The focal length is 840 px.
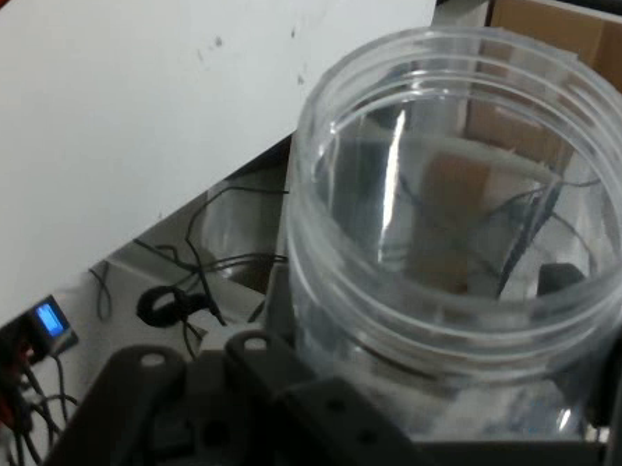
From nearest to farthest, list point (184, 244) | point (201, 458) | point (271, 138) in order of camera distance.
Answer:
point (201, 458)
point (271, 138)
point (184, 244)

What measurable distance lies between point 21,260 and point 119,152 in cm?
8.2

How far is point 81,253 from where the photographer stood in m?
0.474

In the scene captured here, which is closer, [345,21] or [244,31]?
[244,31]

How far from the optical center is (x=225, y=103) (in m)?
0.554

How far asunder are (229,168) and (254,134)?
3.4 centimetres

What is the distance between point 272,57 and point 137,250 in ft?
1.532

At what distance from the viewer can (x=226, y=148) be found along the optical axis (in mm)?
576

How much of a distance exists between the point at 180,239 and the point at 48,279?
1145 mm

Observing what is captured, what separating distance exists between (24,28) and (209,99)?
171 millimetres

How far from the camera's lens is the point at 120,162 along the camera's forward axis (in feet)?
1.560

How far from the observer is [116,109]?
45.6cm

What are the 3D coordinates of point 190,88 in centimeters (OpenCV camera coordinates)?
(-7.4, -8.8, 51.1)

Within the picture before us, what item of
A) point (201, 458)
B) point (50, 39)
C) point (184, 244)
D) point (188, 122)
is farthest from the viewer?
point (184, 244)

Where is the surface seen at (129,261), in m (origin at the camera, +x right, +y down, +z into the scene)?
(-0.216, 0.034, 1.000)

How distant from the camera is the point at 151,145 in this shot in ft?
1.632

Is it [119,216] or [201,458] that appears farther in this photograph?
[119,216]

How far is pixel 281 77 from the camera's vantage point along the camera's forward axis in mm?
612

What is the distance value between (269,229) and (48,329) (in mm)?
912

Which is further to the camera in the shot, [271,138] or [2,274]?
[271,138]

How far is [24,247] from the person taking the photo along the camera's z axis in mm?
430

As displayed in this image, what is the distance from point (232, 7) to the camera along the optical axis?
0.522 metres

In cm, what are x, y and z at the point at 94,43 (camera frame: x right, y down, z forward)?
(-11.0, -9.6, 42.2)
